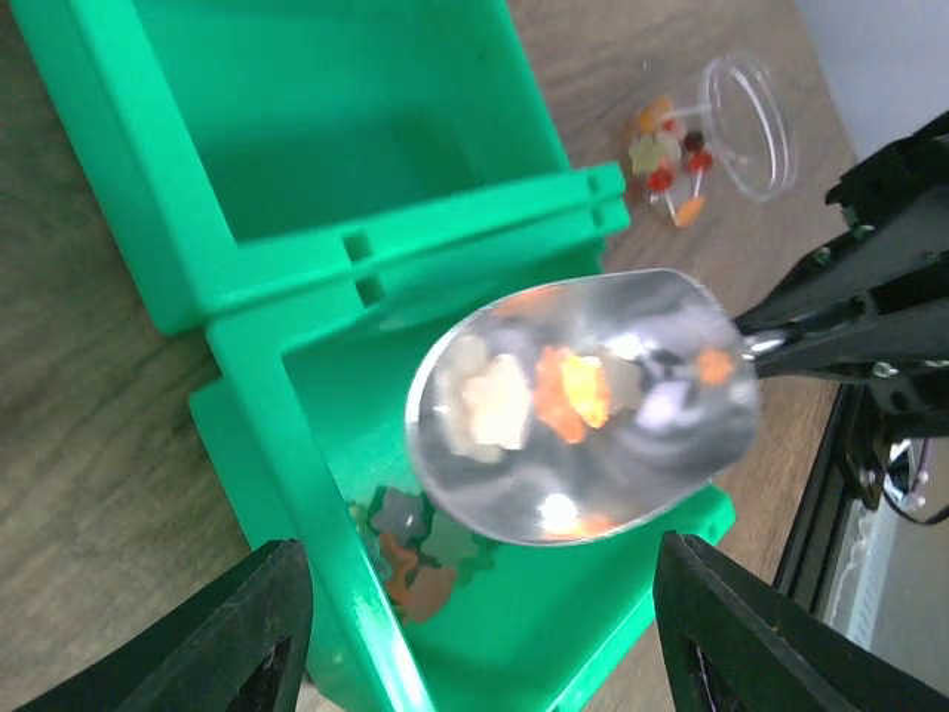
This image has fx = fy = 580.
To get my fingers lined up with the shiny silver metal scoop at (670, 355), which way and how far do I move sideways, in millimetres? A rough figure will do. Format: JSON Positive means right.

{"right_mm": 54}

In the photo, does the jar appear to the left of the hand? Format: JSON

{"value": false}

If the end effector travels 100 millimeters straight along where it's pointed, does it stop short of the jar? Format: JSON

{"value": true}

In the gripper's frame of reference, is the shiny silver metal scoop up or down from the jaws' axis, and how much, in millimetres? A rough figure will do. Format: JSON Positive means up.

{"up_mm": 3}

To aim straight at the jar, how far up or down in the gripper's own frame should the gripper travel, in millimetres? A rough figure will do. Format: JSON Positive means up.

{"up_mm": 48}

